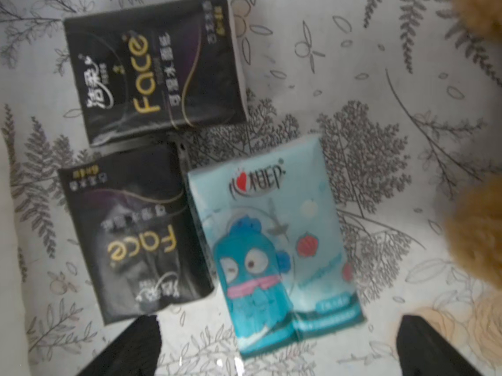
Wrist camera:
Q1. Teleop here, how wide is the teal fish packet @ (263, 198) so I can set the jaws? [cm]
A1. 5.1 cm

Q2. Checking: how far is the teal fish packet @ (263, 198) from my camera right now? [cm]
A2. 11.3 cm

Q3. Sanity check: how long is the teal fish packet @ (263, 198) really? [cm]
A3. 7.3 cm

